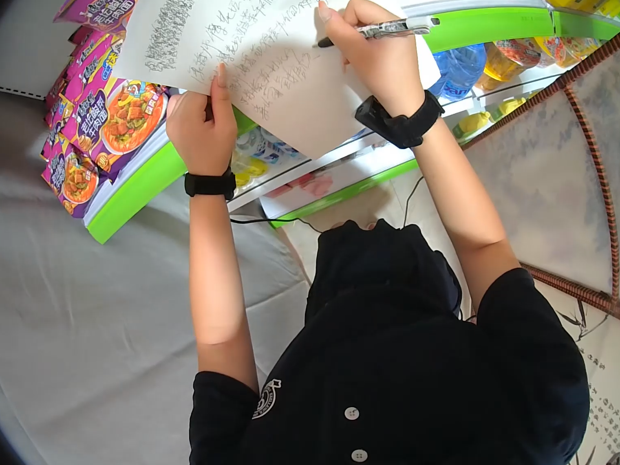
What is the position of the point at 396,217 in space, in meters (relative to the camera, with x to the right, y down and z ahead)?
(0.459, -0.077, 1.280)

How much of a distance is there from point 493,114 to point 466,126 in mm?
270

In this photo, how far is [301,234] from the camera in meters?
1.406

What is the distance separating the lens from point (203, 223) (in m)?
0.267

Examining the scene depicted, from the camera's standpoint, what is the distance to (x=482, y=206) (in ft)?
0.781

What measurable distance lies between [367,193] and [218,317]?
1141 mm

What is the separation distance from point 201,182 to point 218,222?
5.1 cm

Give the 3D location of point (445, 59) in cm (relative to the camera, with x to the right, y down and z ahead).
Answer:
(27.4, -35.6, 36.5)

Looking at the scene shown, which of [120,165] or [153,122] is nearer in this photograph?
[153,122]

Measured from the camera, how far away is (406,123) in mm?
197

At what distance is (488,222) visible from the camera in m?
0.242

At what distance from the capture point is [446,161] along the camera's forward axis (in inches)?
8.42

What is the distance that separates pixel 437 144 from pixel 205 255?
0.276 m

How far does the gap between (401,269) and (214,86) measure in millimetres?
385

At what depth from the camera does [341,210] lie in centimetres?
136.6

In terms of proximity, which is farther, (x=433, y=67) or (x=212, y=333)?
(x=212, y=333)

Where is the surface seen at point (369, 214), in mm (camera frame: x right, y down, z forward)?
(322, -94, 1318)

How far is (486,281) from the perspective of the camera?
0.230 meters

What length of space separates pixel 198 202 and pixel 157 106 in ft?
0.420

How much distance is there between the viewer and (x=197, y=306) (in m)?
0.285

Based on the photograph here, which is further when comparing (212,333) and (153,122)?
(212,333)
